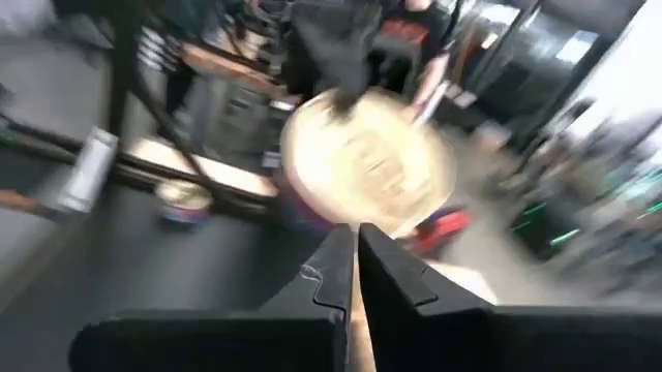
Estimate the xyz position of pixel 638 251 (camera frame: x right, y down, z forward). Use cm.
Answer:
(287.8, 61.7, 310.4)

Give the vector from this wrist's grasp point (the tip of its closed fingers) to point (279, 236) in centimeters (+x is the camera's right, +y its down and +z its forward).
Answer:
(-12.3, 9.5, 64.4)

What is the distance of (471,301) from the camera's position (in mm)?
61

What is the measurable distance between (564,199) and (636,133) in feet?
3.033

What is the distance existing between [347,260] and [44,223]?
2.229 feet

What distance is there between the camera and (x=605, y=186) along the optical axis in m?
3.322

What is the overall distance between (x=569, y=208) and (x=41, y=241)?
399.0cm

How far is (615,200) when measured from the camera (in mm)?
3206

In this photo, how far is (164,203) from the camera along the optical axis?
704 millimetres

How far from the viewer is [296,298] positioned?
0.061 metres

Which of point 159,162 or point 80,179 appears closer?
point 80,179

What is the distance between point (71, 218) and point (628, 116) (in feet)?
14.768

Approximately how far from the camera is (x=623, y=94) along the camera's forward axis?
3.541 metres

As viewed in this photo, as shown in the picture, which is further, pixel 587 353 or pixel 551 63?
pixel 551 63

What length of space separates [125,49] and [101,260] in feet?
1.180

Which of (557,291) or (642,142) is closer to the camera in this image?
(557,291)

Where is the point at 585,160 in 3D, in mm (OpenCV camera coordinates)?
(2718, -264, 3537)

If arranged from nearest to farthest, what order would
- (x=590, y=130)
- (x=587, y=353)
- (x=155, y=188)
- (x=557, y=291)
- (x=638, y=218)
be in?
1. (x=587, y=353)
2. (x=155, y=188)
3. (x=557, y=291)
4. (x=638, y=218)
5. (x=590, y=130)

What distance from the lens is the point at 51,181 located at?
2.084ft

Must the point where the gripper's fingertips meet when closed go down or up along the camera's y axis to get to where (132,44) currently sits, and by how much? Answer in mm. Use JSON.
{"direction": "up", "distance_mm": 261}

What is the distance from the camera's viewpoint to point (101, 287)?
503 millimetres

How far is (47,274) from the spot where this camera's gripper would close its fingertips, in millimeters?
582

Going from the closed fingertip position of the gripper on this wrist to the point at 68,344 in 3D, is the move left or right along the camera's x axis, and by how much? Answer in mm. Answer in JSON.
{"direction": "left", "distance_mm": 345}

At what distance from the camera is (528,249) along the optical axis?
3246 mm

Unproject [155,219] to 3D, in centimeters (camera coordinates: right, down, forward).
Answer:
(-34.1, 6.7, 65.6)

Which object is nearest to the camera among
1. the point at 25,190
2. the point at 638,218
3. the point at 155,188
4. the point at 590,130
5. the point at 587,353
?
the point at 587,353

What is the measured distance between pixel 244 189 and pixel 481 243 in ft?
8.682
